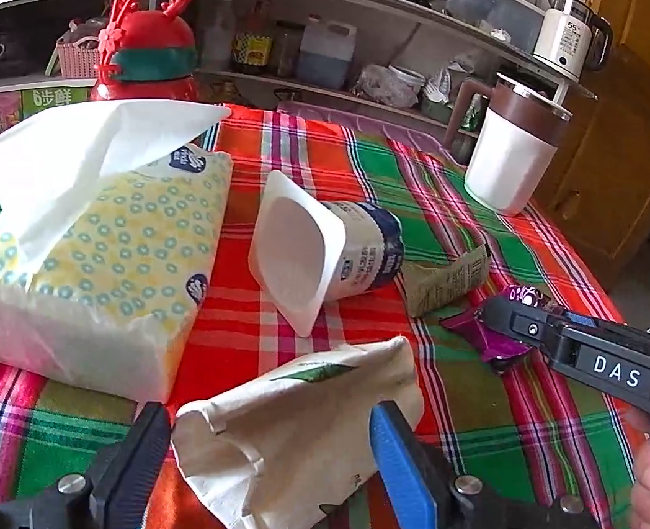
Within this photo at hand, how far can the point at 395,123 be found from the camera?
1181 mm

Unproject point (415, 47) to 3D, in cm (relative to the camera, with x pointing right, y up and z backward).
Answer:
(33.3, 74.8, -114.4)

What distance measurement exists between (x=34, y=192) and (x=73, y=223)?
2.0cm

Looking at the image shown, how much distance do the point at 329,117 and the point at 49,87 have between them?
77.5 cm

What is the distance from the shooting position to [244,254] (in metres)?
0.214

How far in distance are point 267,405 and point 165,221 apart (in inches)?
3.39

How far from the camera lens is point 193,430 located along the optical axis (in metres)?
0.095

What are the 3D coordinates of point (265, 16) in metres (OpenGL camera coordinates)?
(-0.141, 0.722, -0.928)

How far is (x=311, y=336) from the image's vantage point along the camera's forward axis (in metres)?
0.180

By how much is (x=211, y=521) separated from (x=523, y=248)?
32.9 centimetres

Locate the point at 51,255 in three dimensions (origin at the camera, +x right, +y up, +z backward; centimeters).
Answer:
(-8.9, 0.5, -10.3)

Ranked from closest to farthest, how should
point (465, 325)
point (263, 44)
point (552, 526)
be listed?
point (552, 526) → point (465, 325) → point (263, 44)

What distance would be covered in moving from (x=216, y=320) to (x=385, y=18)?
126.3 cm

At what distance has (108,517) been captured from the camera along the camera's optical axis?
5.4 cm

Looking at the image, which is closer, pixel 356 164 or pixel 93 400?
pixel 93 400

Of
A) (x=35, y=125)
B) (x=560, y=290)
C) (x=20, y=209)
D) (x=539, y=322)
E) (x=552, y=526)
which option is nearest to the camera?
(x=552, y=526)

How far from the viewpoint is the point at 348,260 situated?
0.554 feet

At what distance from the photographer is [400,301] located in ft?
0.711

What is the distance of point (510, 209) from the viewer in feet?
1.203

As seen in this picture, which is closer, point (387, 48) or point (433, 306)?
point (433, 306)

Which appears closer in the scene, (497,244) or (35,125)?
(35,125)

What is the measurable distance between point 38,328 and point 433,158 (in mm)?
411

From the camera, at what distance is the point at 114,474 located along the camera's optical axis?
6.6 cm
